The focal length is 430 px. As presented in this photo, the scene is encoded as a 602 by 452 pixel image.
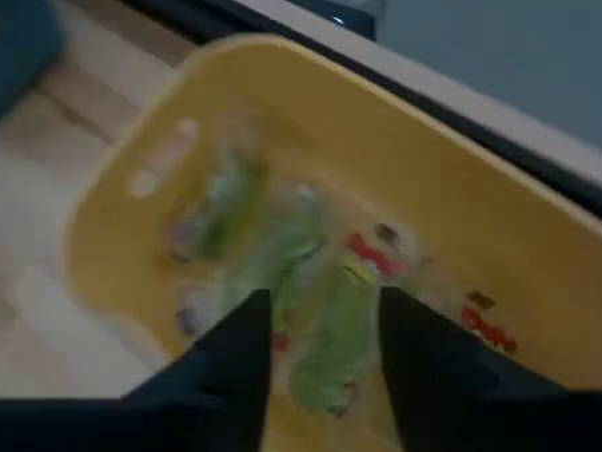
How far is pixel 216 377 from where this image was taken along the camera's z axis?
62 mm

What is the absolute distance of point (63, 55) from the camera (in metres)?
0.23

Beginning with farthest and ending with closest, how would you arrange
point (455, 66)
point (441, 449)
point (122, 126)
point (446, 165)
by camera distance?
point (122, 126) → point (455, 66) → point (446, 165) → point (441, 449)

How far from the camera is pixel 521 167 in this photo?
0.15m

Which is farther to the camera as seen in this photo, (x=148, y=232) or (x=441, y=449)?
(x=148, y=232)

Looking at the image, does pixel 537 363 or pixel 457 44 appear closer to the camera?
pixel 537 363

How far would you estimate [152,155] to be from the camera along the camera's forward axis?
0.14 metres

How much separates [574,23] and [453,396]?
173 millimetres

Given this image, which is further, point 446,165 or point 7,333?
point 7,333

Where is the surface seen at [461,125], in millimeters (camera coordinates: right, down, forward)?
(57, -36, 160)

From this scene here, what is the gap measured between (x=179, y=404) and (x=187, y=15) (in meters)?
0.20

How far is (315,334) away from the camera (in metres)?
0.16

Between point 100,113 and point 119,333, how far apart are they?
11.0 centimetres

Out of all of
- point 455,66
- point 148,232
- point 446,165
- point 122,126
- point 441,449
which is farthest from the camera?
point 122,126

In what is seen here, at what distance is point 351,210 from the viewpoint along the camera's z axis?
0.17 m

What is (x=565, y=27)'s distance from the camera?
176 millimetres

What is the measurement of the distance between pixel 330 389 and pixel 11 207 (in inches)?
6.99

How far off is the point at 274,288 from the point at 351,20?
119 mm

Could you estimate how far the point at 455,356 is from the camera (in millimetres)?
70

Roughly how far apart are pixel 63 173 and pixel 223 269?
0.10m

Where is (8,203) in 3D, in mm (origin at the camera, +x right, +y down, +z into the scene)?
(-147, -11, 209)

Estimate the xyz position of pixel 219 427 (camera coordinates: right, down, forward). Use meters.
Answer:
(-0.010, 0.025, 0.053)

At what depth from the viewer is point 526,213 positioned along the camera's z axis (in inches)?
4.63
